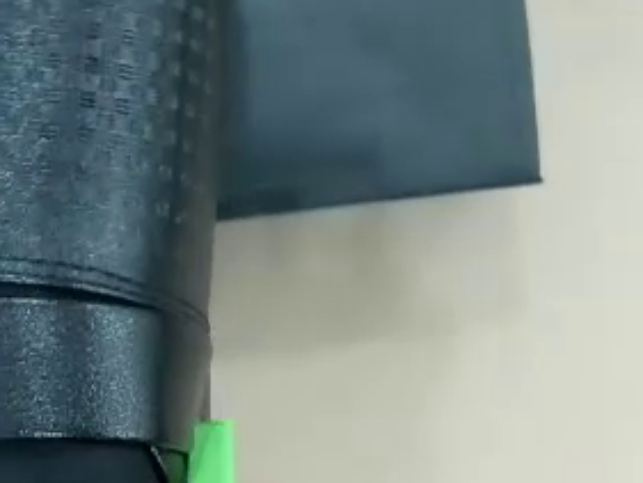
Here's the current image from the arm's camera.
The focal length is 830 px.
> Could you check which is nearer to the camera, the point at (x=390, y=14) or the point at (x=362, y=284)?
Measured from the camera, the closer of the point at (x=390, y=14) and the point at (x=362, y=284) is the point at (x=390, y=14).
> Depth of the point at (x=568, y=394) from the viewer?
The point at (x=568, y=394) appears at a camera distance of 401 millimetres.
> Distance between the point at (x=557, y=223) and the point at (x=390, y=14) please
In the real scene, the point at (x=557, y=223) and the point at (x=390, y=14) are separated by 145 millimetres, point to point.
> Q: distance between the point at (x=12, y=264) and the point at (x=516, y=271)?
The real-world distance between the point at (x=12, y=264) and the point at (x=516, y=271) is approximately 324 millimetres.
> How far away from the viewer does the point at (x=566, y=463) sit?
The point at (x=566, y=463) sits 400 millimetres from the camera.
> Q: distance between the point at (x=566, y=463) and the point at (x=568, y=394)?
distance from the point at (x=566, y=463) to the point at (x=568, y=394) is roughly 35 millimetres
